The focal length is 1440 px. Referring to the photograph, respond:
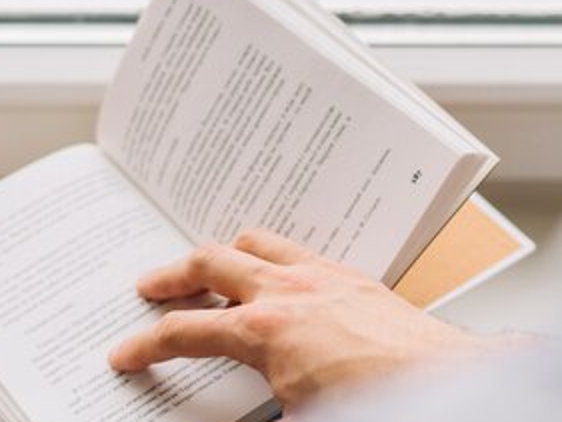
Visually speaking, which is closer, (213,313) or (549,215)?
(213,313)

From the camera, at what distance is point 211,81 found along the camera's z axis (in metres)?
0.83

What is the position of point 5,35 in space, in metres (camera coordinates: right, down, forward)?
(-0.20, -0.13, 1.06)

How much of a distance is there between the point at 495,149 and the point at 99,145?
0.30 metres

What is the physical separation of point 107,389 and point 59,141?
1.05 feet

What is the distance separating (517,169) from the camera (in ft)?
3.43

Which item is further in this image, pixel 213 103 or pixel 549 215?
pixel 549 215

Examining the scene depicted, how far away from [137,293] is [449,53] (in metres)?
0.34

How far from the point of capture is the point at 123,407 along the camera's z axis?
761 mm

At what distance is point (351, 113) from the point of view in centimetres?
78

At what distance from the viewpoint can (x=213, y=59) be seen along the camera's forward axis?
83cm

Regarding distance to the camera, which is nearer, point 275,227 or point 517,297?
point 275,227

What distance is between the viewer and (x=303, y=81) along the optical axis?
2.62 ft

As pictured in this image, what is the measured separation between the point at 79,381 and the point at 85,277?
0.24ft

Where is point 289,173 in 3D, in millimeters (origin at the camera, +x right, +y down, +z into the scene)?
(5, -21, 801)

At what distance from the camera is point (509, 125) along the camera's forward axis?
1026 millimetres

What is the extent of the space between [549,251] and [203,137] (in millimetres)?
310

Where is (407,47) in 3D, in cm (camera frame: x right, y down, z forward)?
(9, -12, 104)

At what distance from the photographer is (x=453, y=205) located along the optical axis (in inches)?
29.4

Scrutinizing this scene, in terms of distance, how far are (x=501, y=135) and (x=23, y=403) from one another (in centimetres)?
43

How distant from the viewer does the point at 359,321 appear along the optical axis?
734 mm
